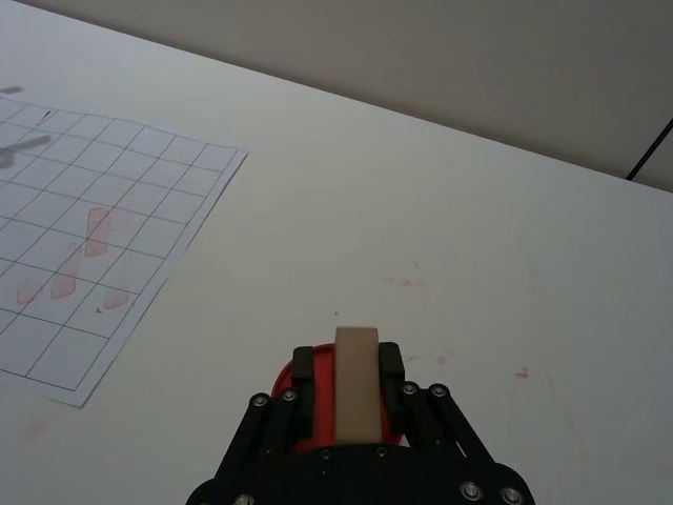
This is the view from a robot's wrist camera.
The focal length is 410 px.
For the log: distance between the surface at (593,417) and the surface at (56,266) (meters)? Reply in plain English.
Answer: A string stretched from the surface at (593,417) to the surface at (56,266) would measure 0.338 m.
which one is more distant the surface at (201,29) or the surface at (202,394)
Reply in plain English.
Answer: As for the surface at (201,29) and the surface at (202,394), the farther away is the surface at (201,29).
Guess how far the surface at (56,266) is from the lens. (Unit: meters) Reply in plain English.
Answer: The scene depth at the surface at (56,266) is 0.257 m.
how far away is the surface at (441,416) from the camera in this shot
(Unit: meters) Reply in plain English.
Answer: The surface at (441,416) lies at roughly 0.136 m from the camera.
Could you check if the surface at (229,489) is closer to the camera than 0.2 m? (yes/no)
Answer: Yes.
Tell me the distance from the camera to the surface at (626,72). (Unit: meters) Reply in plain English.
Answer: The estimated depth of the surface at (626,72) from the camera is 0.304 m.
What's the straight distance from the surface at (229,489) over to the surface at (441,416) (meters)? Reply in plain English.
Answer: The distance of the surface at (229,489) from the surface at (441,416) is about 0.071 m.
